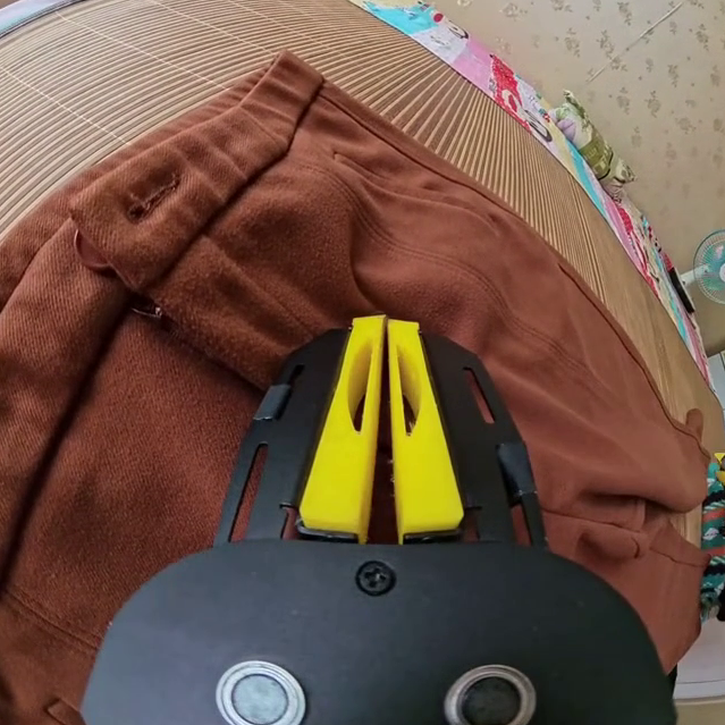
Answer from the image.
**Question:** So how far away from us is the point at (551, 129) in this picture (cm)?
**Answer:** 77.6 centimetres

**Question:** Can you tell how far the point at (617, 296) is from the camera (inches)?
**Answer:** 18.0 inches

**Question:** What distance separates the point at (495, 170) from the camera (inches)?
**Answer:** 14.1 inches

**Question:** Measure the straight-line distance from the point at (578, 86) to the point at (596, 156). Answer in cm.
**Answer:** 38.8 centimetres

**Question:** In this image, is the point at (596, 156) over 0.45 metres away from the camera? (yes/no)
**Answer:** Yes

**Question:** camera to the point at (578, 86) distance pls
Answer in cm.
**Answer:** 85.5 centimetres

